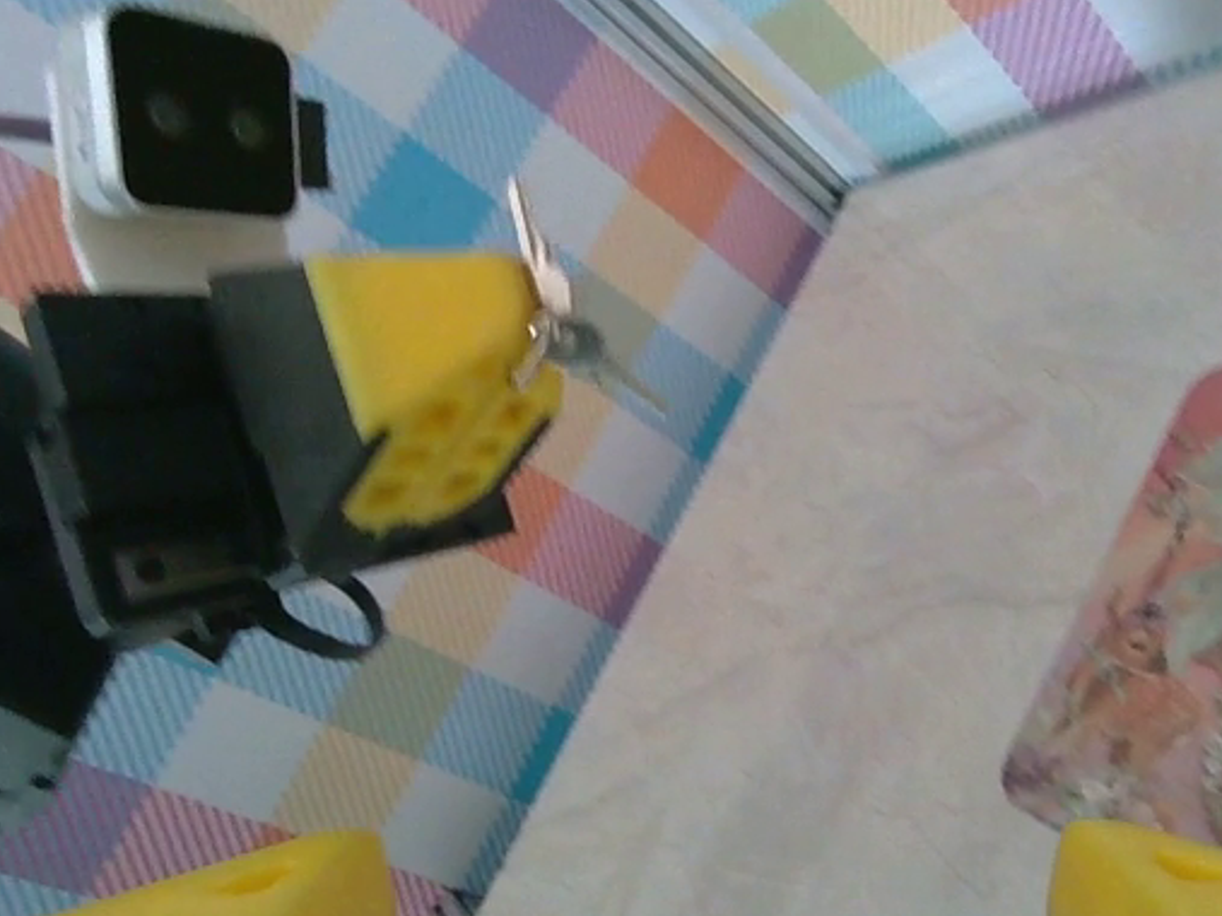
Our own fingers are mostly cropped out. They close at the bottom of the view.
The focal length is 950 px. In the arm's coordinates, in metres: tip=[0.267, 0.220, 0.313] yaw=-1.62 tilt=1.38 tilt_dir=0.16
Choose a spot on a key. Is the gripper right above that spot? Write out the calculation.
Key: pixel (579, 350)
Going straight down, the gripper lands: below the image
Gap right in the image: about -0.023 m
Gap up in the image: about 0.109 m
Image right, in the arm's axes = (cos(yaw), sin(yaw)) = (cos(-1.62), sin(-1.62)) = (-0.049, -0.999)
Image up, in the arm's axes = (-sin(yaw), cos(yaw)) = (0.999, -0.049)
Move = gap right * image right + gap up * image up = -0.023 * (-0.049, -0.999) + 0.109 * (0.999, -0.049) = (0.110, 0.018) m
Goal = tip + move = (0.267, 0.220) + (0.110, 0.018) = (0.377, 0.238) m
Distance to move = sqrt(0.110^2 + 0.018^2) = 0.111 m
Lined up (within 0.02 m)? 0.111 >= 0.02, so no
